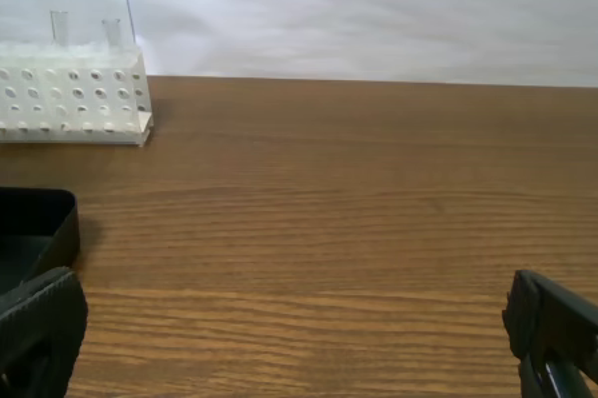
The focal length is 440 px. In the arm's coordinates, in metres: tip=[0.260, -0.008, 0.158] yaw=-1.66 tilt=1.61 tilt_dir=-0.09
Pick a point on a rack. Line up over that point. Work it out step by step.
Rack: at (50, 98)
Spot straight below the gripper: below the image
Gap right in the image ≈ -0.265 m
Gap up in the image ≈ 0.319 m
Image right, in the arm's axes = (cos(yaw), sin(yaw)) = (cos(-1.66), sin(-1.66)) = (-0.089, -0.996)
Image up, in the arm's axes = (-sin(yaw), cos(yaw)) = (0.996, -0.089)
Move = gap right × image right + gap up × image up = -0.265 × (-0.089, -0.996) + 0.319 × (0.996, -0.089) = (0.341, 0.236) m
Goal = tip + move = (0.260, -0.008) + (0.341, 0.236) = (0.601, 0.228) m
Length of the move = √(0.341² + 0.236²) = 0.415 m
Lined up before the move (within 0.02 m)? 0.415 ≥ 0.02, so no
